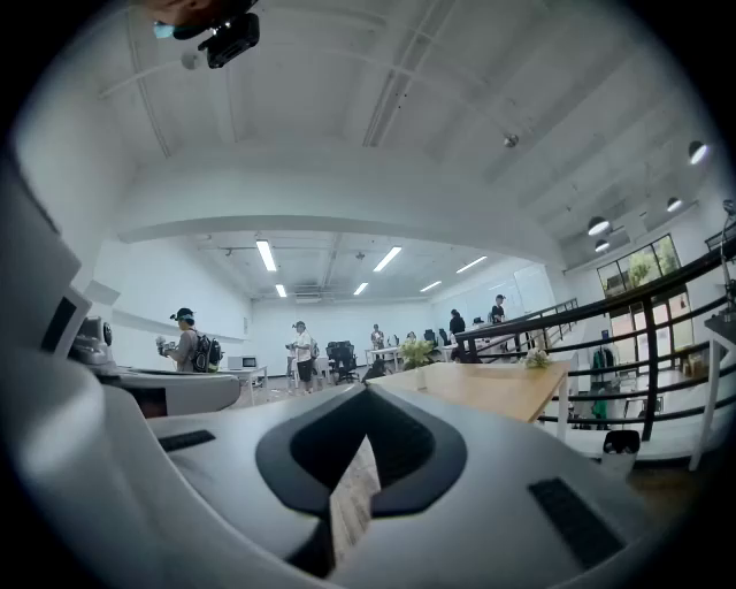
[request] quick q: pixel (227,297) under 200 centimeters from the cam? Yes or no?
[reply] No.
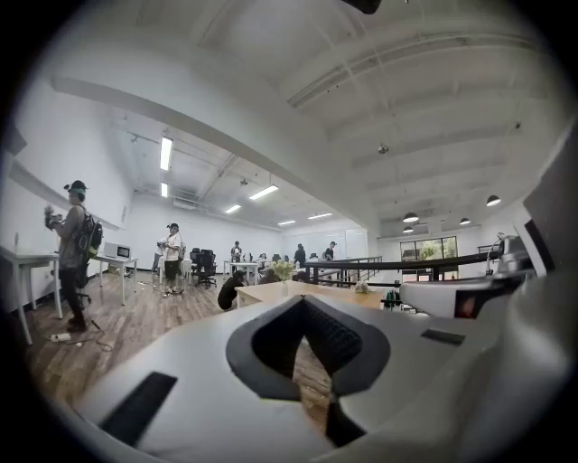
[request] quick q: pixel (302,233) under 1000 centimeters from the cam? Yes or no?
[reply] Yes.
